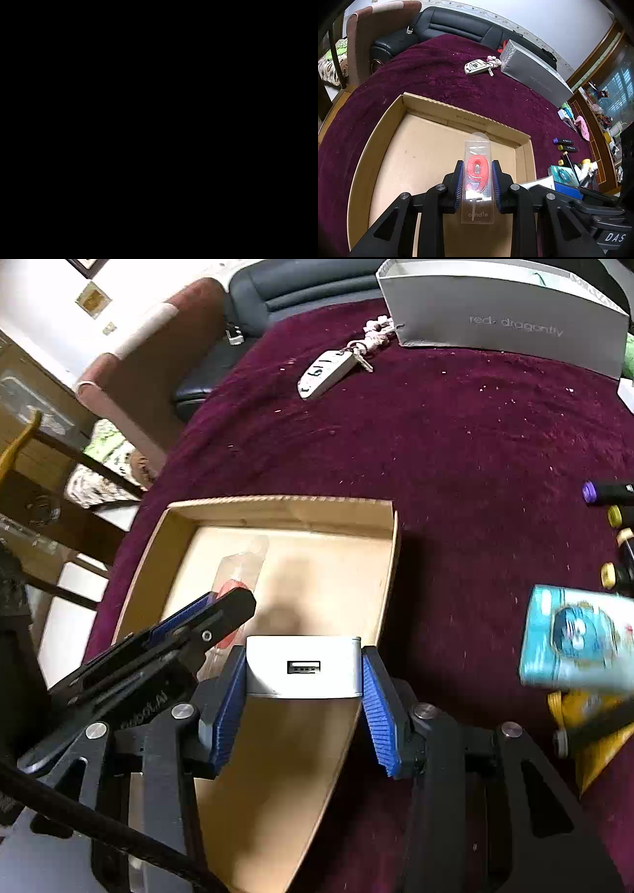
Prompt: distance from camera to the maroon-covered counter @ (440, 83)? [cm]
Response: 21.2 cm

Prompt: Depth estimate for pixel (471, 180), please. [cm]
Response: 11.0 cm

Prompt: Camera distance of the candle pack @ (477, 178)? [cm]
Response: 11.1 cm

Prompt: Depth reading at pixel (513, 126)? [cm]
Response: 23.4 cm

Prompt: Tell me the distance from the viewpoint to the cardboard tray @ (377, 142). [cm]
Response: 9.7 cm

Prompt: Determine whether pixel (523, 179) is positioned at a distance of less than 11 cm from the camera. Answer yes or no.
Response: no

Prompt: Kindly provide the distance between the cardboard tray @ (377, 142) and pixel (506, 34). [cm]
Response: 140.6 cm

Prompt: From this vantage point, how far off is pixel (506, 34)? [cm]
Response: 93.2 cm

